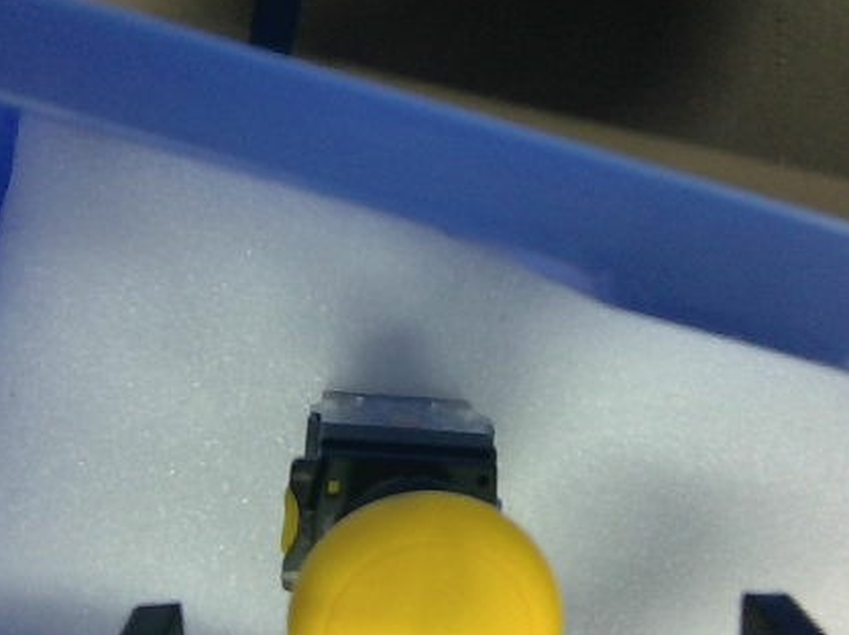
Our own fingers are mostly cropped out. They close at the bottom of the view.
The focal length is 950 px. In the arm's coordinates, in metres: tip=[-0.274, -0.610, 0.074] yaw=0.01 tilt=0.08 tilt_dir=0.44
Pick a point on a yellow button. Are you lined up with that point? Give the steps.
Yellow button: at (426, 613)
Spot straight below the gripper: (456, 623)
Gap right in the image: about -0.008 m
Gap up in the image: about 0.016 m
Image right, in the arm's axes = (cos(yaw), sin(yaw)) = (cos(0.01), sin(0.01)) = (1.000, 0.010)
Image up, in the arm's axes = (-sin(yaw), cos(yaw)) = (-0.010, 1.000)
Move = gap right * image right + gap up * image up = -0.008 * (1.000, 0.010) + 0.016 * (-0.010, 1.000) = (-0.008, 0.016) m
Goal = tip + move = (-0.274, -0.610) + (-0.008, 0.016) = (-0.282, -0.594) m
Length of the move = sqrt((-0.008)^2 + 0.016^2) = 0.018 m
Lined up (within 0.02 m)? 0.018 < 0.02, so yes
